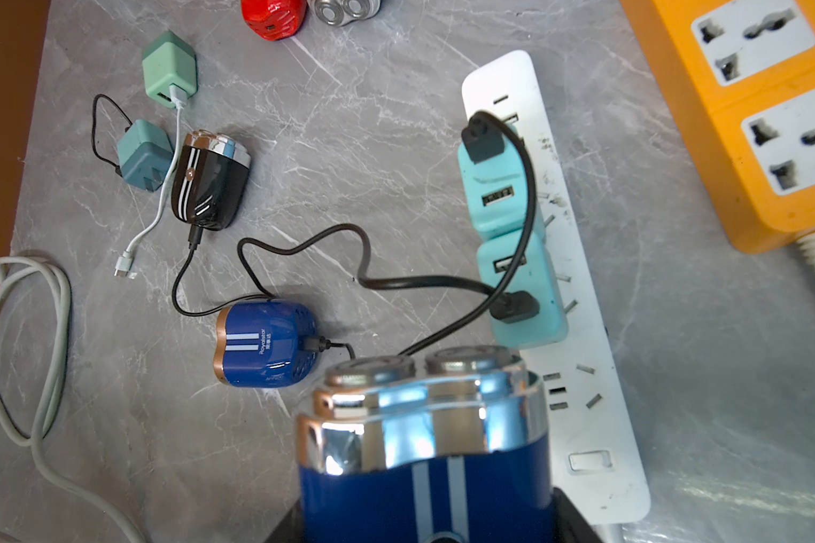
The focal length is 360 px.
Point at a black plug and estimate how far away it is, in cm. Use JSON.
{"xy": [517, 306], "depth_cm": 12.8}
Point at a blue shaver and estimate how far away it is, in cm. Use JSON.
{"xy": [428, 513], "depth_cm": 6.7}
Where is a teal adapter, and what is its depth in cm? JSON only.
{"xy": [168, 55], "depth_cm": 32.2}
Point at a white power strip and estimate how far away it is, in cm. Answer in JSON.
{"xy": [596, 458], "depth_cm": 15.9}
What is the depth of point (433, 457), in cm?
6.7
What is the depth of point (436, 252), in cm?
22.8
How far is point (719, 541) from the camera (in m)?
0.160
